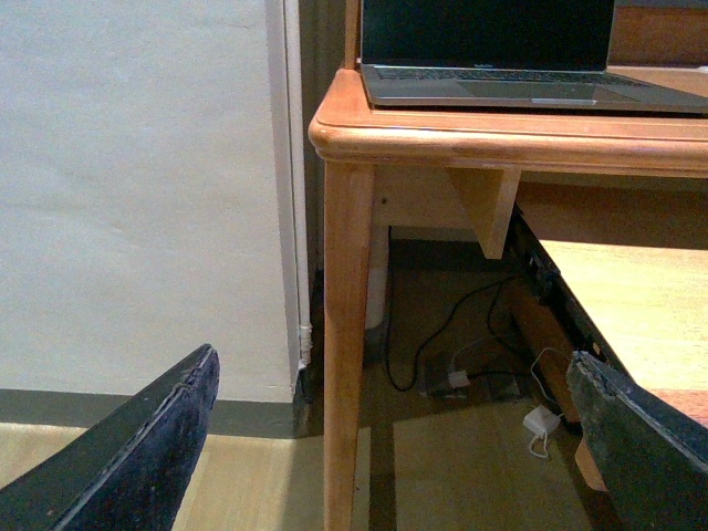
(1) right shift needed to reach the desk leg at pixel (345, 332)? Write 1 for yes and 0 for no.
Solution: 0
(2) How far ahead along the tool axis is the desk leg at pixel (345, 332) from the TCP? I need it in centimetres.
Solution: 25.6 centimetres along the approach axis.
